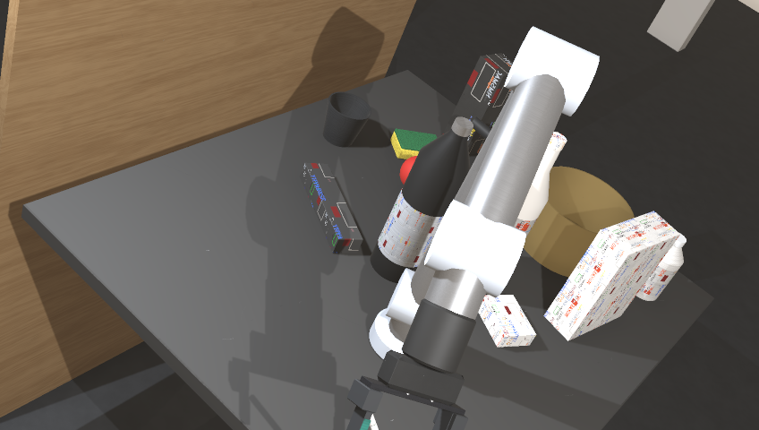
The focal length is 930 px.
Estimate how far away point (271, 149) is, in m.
1.732
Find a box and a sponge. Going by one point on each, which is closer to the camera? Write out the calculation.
Box: at (610, 274), depth ≈ 151.6 cm
Sponge: at (409, 142), depth ≈ 185.7 cm
Comparison: 151.6 < 185.7
Answer: box
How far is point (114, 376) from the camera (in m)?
2.022
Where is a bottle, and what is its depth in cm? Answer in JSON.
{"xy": [422, 202], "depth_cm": 146.2}
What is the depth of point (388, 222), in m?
1.532
